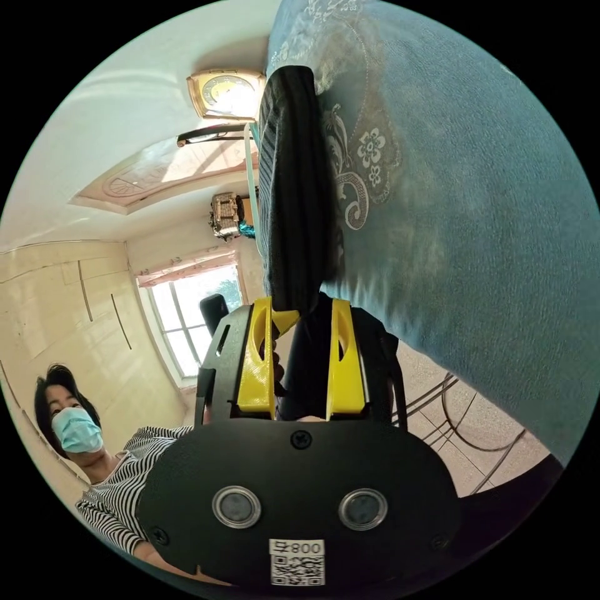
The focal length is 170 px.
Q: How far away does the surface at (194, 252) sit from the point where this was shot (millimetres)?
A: 2285 millimetres
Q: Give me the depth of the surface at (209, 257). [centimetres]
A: 230.9 centimetres
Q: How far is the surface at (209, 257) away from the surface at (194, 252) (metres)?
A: 0.288 metres
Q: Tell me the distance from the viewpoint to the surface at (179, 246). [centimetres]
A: 220.6 centimetres
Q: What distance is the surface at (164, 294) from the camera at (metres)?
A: 2.518 metres
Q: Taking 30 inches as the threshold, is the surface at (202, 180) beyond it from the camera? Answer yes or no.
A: yes
